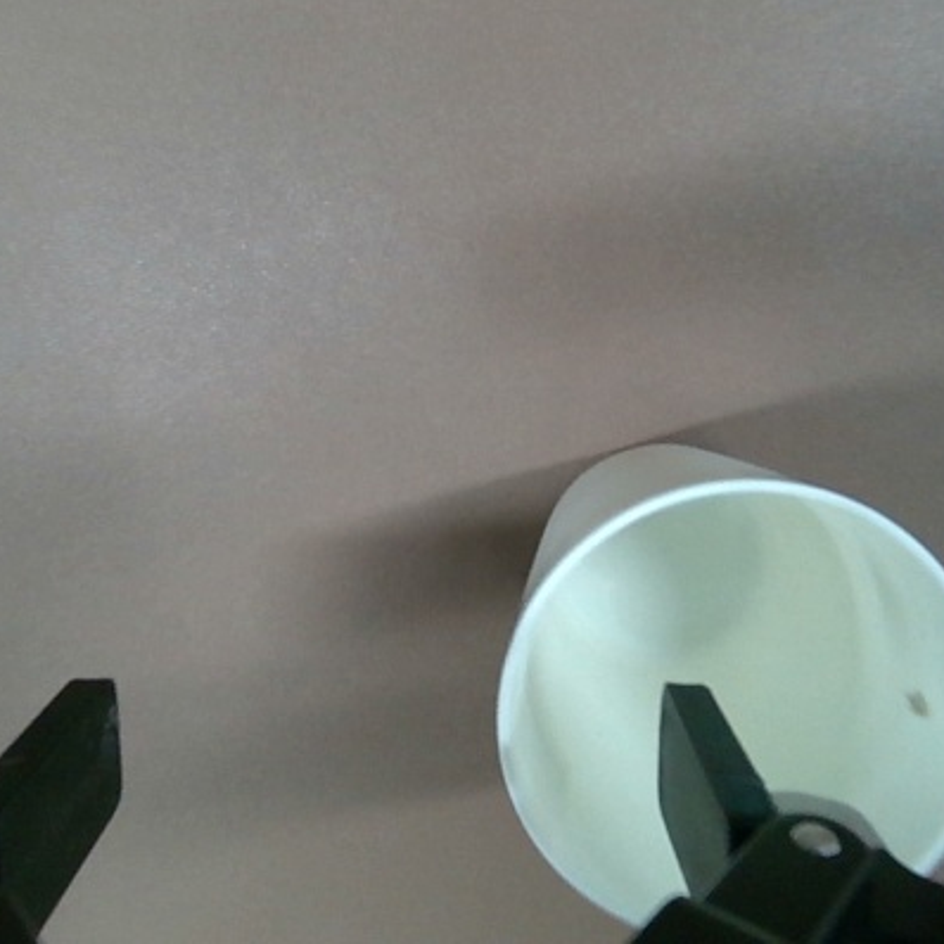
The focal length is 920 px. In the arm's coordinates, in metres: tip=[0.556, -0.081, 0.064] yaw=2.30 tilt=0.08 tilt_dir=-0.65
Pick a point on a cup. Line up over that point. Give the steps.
Cup: at (689, 565)
Going straight down, the gripper lands at: (428, 602)
Offset right in the image ≈ 0.064 m
Offset up in the image ≈ 0.010 m
Image right, in the arm's axes = (cos(yaw), sin(yaw)) = (cos(2.30), sin(2.30)) = (-0.666, 0.746)
Image up, in the arm's axes = (-sin(yaw), cos(yaw)) = (-0.746, -0.666)
Move = offset right * image right + offset up * image up = 0.064 * (-0.666, 0.746) + 0.010 * (-0.746, -0.666) = (-0.050, 0.041) m
Target = tip + move = (0.556, -0.081) + (-0.050, 0.041) = (0.506, -0.040) m
Length of the move = sqrt((-0.050)^2 + 0.041^2) = 0.065 m
Lined up already (within 0.02 m)? 0.065 >= 0.02, so no
